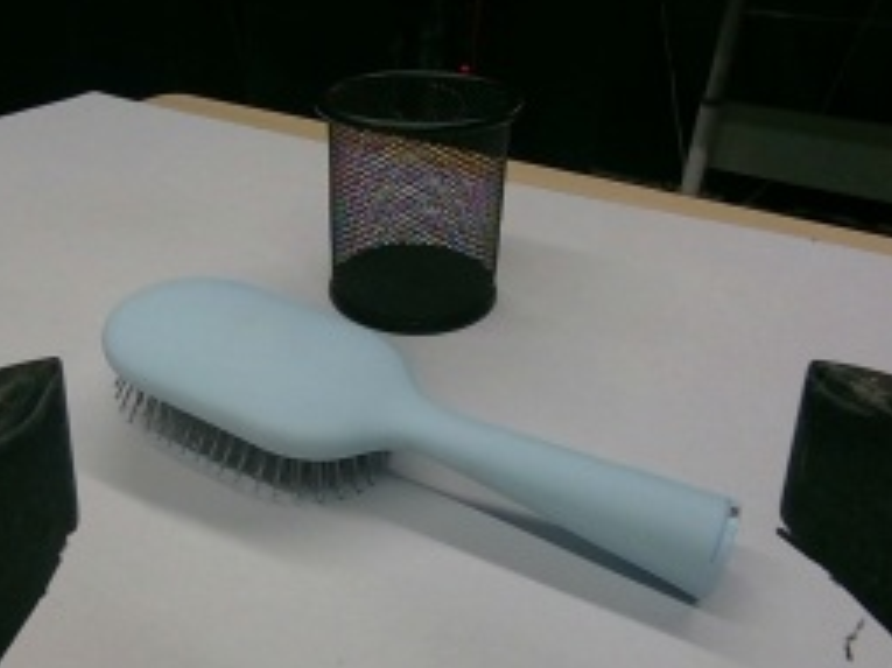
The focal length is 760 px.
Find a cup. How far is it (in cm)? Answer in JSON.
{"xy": [435, 180], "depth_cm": 31.1}
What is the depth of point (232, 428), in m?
0.244
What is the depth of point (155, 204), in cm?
47.8
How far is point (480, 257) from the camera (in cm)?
34.4
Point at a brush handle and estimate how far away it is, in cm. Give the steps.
Position in the image: (645, 515)
Endpoints: (417, 401), (727, 555)
Span in the image = sqrt((727 - 417)**2 + (555 - 401)**2) = 346 px
True span ~ 10.1 cm
Depth = focal length * true span / span in the image = 760 * 10.1 / 346 = 22.2 cm
